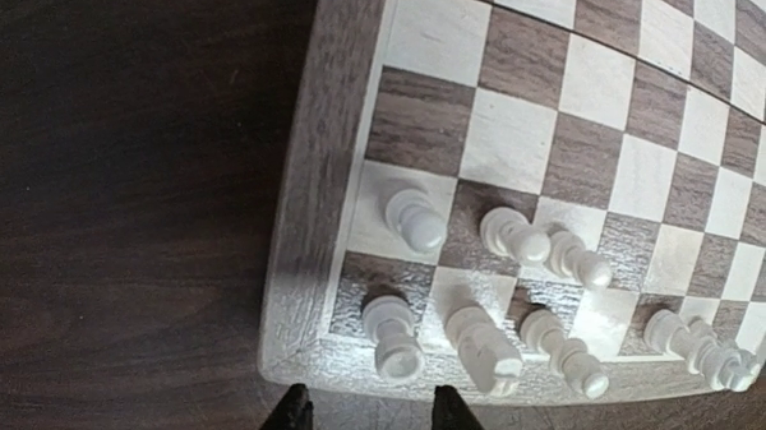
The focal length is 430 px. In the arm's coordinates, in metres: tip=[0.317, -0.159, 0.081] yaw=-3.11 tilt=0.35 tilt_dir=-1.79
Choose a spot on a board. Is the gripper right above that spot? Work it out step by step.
Board: pixel (538, 42)
Where the gripper would land: (363, 343)
Error right in the image ~ 0.059 m
Error up in the image ~ 0.096 m
Image right, in the arm's axes = (cos(yaw), sin(yaw)) = (cos(-3.11), sin(-3.11)) = (-1.000, -0.032)
Image up, in the arm's axes = (-sin(yaw), cos(yaw)) = (0.032, -1.000)
Move = error right * image right + error up * image up = 0.059 * (-1.000, -0.032) + 0.096 * (0.032, -1.000) = (-0.056, -0.098) m
New position = tip + move = (0.317, -0.159) + (-0.056, -0.098) = (0.261, -0.257) m
Distance to move = sqrt((-0.056)**2 + (-0.098)**2) = 0.113 m
Lined up (within 0.02 m)? 0.113 >= 0.02, so no
